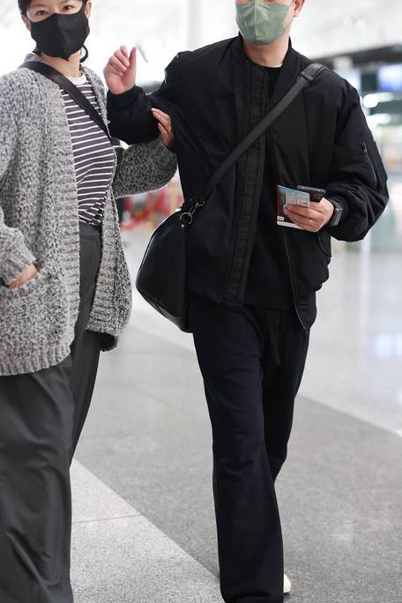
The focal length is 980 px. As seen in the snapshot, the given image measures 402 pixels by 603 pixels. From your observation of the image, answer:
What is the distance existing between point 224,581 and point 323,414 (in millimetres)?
2868

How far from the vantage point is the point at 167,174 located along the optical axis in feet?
9.16

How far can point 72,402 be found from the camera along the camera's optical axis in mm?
2467

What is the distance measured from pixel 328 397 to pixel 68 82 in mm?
3769

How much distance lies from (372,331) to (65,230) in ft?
20.8

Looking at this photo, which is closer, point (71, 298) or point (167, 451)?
point (71, 298)

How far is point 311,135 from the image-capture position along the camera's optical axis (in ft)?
8.56

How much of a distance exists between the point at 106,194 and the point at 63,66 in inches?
13.6

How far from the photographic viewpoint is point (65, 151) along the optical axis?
7.78 feet

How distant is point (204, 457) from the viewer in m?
4.48

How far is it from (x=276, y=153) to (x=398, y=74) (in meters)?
17.5

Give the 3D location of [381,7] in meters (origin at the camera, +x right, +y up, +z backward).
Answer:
(4.62, 7.53, -25.10)

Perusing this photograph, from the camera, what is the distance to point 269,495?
8.58ft

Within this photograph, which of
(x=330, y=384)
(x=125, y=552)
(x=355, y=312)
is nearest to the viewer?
(x=125, y=552)

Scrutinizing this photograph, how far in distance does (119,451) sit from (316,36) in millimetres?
27174

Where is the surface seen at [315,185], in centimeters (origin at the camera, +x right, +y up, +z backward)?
(31, 32, -267)

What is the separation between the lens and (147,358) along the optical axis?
273 inches

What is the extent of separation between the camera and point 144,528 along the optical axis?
11.4 ft

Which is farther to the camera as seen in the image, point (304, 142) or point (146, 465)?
point (146, 465)

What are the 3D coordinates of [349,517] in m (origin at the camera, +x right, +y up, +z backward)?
(0.57, -0.83, -3.76)

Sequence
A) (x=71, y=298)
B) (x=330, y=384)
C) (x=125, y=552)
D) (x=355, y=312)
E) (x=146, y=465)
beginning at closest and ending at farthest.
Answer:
(x=71, y=298)
(x=125, y=552)
(x=146, y=465)
(x=330, y=384)
(x=355, y=312)

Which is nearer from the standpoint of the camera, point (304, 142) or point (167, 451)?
point (304, 142)

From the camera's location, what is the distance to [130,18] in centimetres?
2678
